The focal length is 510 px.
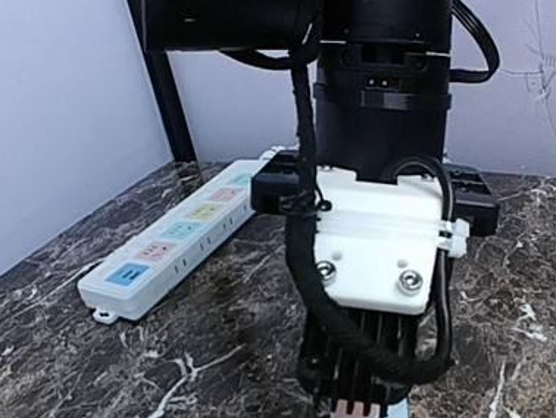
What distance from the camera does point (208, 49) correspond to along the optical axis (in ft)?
0.578

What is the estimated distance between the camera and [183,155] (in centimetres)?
89.8

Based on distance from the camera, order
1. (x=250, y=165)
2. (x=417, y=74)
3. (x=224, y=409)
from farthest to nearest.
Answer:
(x=250, y=165) > (x=224, y=409) > (x=417, y=74)

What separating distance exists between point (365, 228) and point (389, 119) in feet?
0.177

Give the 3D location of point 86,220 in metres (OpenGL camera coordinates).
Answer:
(-0.274, -0.013, -0.687)

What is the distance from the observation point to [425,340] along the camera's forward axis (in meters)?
0.342

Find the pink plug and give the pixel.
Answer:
(355,414)

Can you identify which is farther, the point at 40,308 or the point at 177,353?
the point at 40,308

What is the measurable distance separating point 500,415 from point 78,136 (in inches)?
26.54

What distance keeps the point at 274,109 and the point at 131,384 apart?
53.0cm

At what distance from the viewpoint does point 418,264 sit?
5.67 inches

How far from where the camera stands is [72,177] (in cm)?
71.7

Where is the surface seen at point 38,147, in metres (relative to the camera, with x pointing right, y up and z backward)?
(-0.338, 0.093, -0.663)

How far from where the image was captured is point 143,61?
83.1cm

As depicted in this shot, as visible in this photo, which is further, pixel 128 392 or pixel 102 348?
pixel 102 348

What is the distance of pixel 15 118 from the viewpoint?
627mm

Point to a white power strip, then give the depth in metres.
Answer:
(183, 220), 0.544 metres

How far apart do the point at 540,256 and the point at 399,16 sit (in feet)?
1.039

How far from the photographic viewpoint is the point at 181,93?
0.870m
